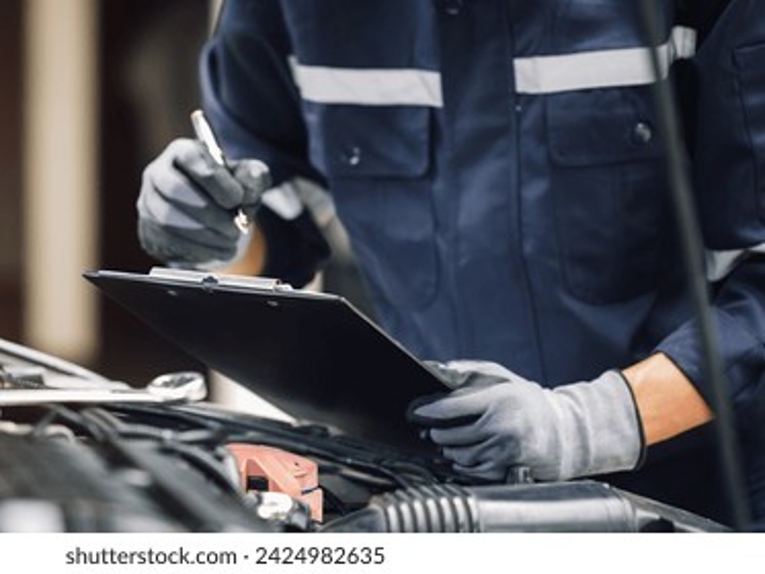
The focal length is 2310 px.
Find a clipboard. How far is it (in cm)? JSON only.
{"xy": [286, 345], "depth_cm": 177.1}
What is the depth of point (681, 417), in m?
1.863
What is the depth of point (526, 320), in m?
2.056
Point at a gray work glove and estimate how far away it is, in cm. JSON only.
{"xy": [532, 423], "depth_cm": 176.0}
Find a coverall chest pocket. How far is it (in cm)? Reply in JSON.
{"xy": [608, 193], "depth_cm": 202.0}
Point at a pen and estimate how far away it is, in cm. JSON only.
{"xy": [216, 156], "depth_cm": 190.3}
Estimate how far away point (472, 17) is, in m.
2.000
